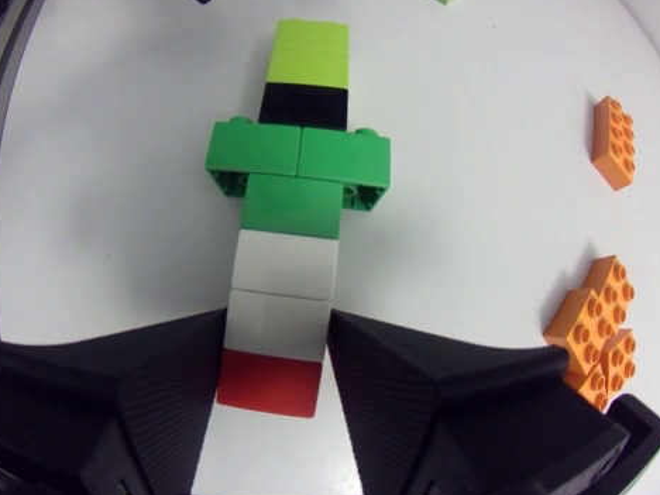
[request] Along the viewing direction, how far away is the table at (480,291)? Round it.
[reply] around 13 centimetres
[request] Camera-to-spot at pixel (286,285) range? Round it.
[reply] around 13 centimetres
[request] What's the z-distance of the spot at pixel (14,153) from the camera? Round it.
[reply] around 12 centimetres
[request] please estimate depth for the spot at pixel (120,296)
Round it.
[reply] around 12 centimetres
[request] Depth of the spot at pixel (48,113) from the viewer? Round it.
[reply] around 13 centimetres
